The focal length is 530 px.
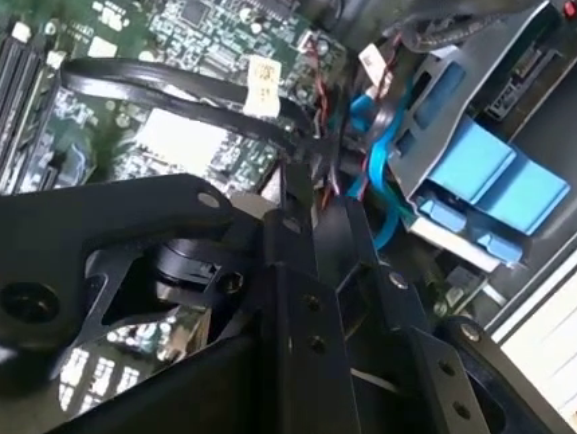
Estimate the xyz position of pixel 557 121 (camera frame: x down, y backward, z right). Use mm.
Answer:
(-46, -255, 131)

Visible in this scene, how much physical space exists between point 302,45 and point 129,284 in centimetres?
23.5

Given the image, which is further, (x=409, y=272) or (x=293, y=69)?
(x=293, y=69)

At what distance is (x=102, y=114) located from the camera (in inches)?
12.72

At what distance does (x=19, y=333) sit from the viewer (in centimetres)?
6.3

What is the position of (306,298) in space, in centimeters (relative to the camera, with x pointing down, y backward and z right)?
(1.4, -9.2, 0.3)

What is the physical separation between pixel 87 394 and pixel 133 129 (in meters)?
0.20

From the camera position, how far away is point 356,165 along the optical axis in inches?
10.37

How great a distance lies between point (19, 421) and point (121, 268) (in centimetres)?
3.3

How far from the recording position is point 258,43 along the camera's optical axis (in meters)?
0.31

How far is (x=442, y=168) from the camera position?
0.20 meters

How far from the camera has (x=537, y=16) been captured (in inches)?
7.31

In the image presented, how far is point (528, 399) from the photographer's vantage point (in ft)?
0.32

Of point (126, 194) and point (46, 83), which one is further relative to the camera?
point (46, 83)

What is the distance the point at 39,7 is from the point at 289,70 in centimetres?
14.2

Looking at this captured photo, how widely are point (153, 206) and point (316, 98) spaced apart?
229mm

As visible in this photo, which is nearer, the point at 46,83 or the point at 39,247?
the point at 39,247

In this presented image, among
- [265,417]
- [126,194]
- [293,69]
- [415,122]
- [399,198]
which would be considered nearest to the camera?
[265,417]

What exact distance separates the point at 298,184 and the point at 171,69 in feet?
0.28

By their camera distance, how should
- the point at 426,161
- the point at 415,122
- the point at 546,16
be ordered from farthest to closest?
the point at 415,122, the point at 426,161, the point at 546,16

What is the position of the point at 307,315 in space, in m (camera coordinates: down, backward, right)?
(0.016, -0.087, 0.003)

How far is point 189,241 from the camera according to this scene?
102 millimetres

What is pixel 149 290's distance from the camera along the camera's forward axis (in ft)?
0.34
